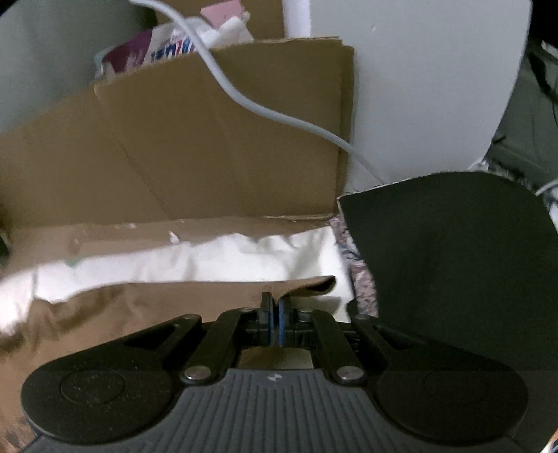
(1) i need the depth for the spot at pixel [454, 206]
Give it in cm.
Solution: 16.4cm
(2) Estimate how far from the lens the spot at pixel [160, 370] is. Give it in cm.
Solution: 5.2cm
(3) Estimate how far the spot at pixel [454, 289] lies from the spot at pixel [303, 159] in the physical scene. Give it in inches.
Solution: 7.0in
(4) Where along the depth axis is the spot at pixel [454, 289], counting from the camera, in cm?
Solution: 13.6cm
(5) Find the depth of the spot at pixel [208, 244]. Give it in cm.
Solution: 28.7cm
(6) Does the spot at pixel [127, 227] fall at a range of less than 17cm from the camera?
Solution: No
